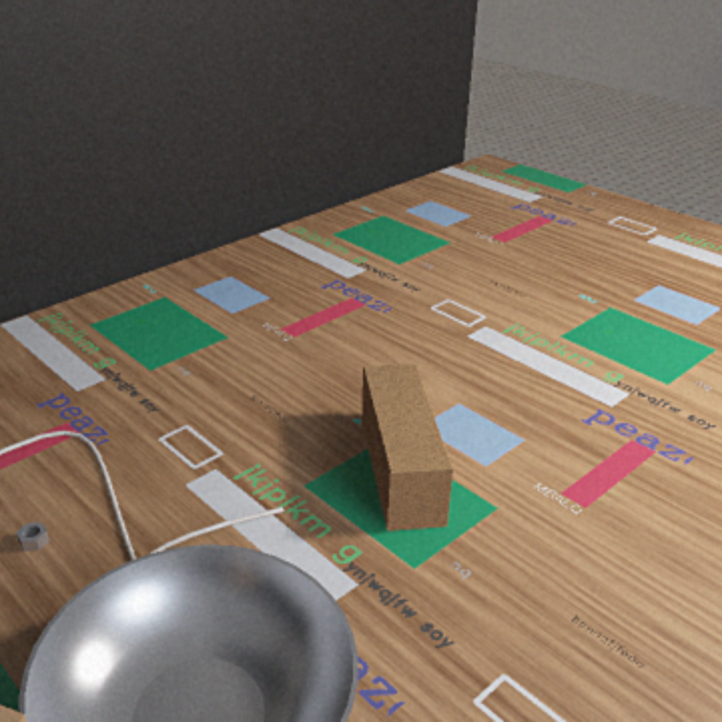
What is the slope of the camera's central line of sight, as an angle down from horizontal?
32 deg

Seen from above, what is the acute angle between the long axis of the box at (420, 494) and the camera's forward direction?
9 deg

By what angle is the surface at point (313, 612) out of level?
58 deg

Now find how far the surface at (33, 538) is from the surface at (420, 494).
28.5 cm

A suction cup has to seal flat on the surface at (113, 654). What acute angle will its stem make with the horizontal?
53 deg

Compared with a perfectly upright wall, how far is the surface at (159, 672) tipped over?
87 deg

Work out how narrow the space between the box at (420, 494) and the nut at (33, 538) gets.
25.2 cm

